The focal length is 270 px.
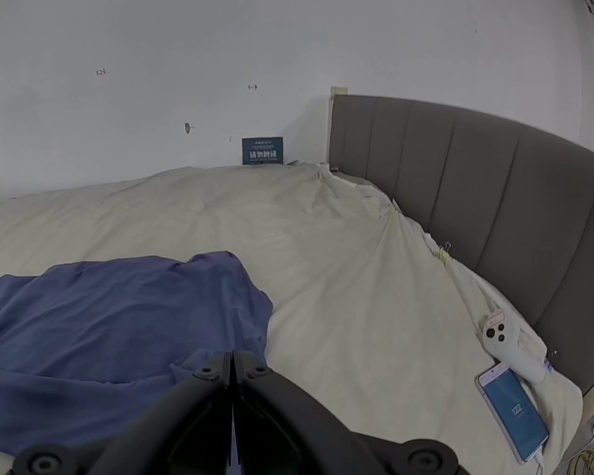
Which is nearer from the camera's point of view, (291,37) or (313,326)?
(313,326)

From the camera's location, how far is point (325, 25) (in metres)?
0.92

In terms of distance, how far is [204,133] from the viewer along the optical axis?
38.90 inches

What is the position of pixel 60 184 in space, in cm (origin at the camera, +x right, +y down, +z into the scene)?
(-102.0, -24.1, 83.9)

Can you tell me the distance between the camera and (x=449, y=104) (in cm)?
128.7

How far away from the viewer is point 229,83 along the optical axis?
36.42 inches

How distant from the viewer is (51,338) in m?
0.25

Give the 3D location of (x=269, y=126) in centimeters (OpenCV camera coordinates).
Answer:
(-10.2, -46.5, 106.5)

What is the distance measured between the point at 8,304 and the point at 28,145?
37.47 inches

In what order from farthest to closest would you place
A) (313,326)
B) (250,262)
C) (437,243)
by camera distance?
(437,243) → (250,262) → (313,326)

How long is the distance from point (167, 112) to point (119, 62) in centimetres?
29.5

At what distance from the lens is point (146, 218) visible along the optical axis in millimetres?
586

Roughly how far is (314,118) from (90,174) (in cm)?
101.0

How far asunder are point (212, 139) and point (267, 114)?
25.0 cm

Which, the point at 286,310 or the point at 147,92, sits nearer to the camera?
the point at 286,310

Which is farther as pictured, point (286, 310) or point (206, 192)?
point (206, 192)

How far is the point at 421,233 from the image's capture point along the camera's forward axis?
0.54 m

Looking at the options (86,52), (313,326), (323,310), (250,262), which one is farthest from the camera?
(86,52)

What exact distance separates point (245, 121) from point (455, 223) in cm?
86.4

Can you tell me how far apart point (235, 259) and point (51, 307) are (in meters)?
0.33

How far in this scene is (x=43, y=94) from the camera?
639 mm

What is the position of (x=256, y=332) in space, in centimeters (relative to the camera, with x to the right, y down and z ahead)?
(-4.8, 12.0, 32.0)

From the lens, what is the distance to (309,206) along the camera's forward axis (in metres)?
0.68
